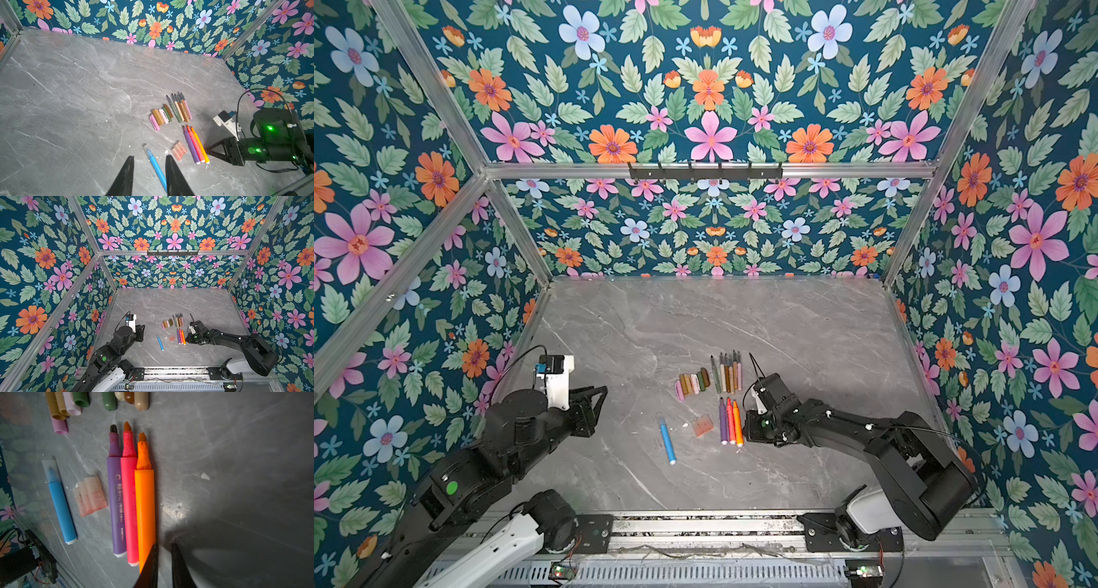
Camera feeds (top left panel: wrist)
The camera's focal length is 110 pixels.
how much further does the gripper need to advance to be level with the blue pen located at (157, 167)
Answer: 13.5 centimeters
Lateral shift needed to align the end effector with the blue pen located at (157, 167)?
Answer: right: 2.2 centimeters
